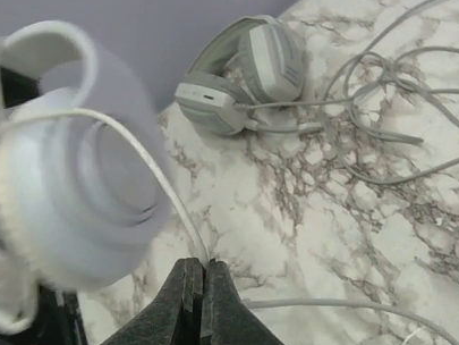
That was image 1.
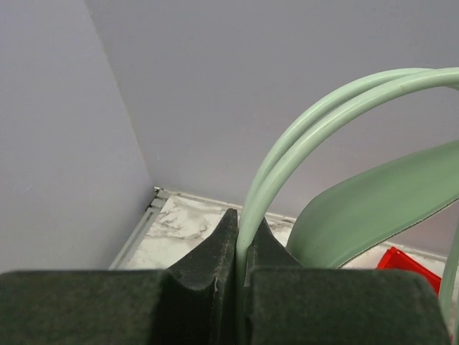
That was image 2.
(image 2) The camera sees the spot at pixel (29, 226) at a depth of 19.8 inches.
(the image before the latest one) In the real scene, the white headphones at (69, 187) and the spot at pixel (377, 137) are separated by 17.1 inches, point to point.
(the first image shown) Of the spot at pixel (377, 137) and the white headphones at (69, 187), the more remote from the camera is the spot at pixel (377, 137).
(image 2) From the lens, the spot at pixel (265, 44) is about 18.1 inches away.
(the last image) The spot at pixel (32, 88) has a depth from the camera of 18.3 inches.
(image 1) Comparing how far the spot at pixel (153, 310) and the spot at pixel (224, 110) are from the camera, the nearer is the spot at pixel (153, 310).
